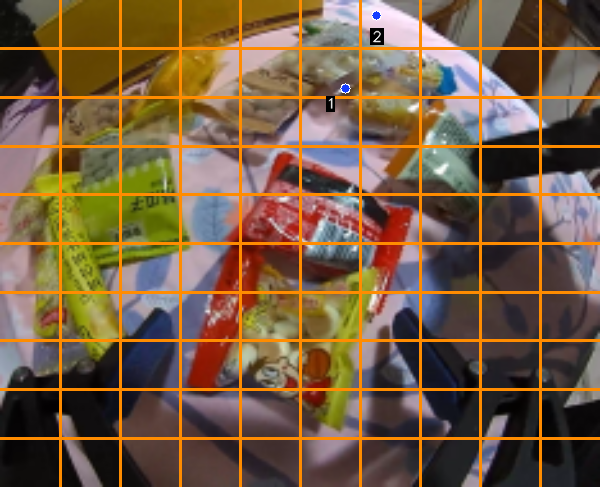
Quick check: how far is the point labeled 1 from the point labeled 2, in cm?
28.1 cm
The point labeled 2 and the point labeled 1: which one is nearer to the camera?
the point labeled 1
